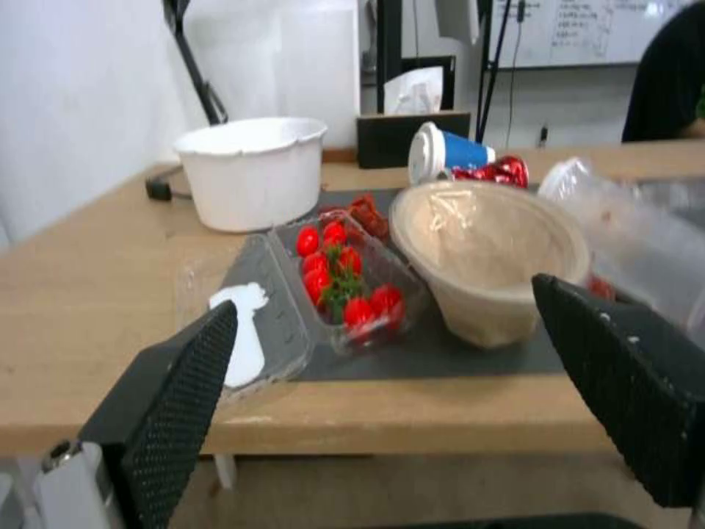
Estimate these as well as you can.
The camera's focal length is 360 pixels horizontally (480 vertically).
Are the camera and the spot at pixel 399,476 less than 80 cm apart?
no
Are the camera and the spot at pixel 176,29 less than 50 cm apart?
no
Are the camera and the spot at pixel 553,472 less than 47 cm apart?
no
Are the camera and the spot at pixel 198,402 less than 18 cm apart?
yes
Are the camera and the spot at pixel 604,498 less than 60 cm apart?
no
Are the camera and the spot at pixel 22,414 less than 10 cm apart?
no
